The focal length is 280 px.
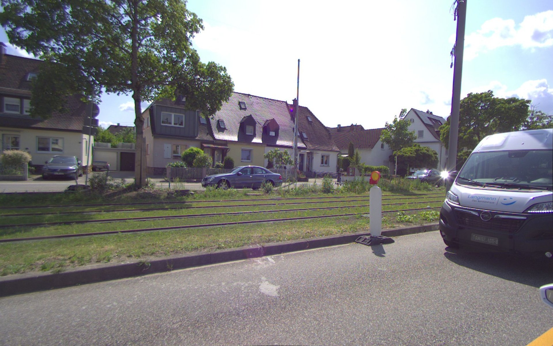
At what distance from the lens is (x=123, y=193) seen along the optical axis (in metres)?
11.7

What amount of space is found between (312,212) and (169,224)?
15.2 ft

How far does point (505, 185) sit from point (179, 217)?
24.9 feet

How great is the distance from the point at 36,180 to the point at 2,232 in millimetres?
13425

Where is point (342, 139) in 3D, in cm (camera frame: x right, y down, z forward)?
(1083, -576, 4772)

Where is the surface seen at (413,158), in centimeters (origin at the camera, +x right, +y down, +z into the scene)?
(1900, -221, 3999)

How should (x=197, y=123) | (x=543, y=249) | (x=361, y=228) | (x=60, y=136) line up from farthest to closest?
(x=197, y=123) → (x=60, y=136) → (x=361, y=228) → (x=543, y=249)

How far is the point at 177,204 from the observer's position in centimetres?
1041

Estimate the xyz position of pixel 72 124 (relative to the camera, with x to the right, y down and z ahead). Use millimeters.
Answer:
(-16550, -3925, 22740)

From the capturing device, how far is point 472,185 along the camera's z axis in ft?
18.9

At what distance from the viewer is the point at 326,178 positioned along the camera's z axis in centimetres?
1800

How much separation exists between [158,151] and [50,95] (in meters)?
14.6

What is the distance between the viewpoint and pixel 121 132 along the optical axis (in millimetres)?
64898

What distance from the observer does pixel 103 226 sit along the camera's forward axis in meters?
6.63

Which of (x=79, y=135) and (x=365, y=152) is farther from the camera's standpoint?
(x=365, y=152)

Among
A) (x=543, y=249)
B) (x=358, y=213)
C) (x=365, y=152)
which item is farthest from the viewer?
(x=365, y=152)

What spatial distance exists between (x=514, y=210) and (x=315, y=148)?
3163 cm

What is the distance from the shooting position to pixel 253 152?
31354 millimetres

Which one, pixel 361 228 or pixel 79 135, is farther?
pixel 79 135

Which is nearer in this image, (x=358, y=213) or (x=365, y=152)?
(x=358, y=213)

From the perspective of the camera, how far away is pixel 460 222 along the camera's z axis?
557 cm

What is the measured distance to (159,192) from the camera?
12318 millimetres

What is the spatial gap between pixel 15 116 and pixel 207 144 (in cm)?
1429
